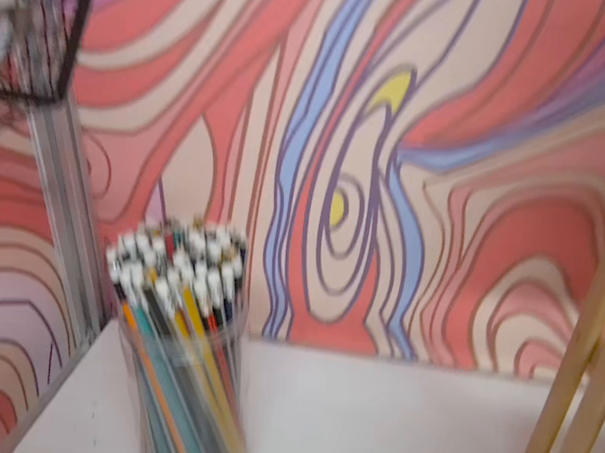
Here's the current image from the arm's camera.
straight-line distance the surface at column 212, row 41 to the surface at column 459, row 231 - 0.267 meters.
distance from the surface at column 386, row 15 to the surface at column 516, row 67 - 0.105 meters.
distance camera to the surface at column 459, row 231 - 0.498 meters.
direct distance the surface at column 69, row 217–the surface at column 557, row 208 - 0.450 meters.
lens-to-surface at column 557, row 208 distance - 0.483 meters.
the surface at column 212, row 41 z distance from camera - 0.463 meters.
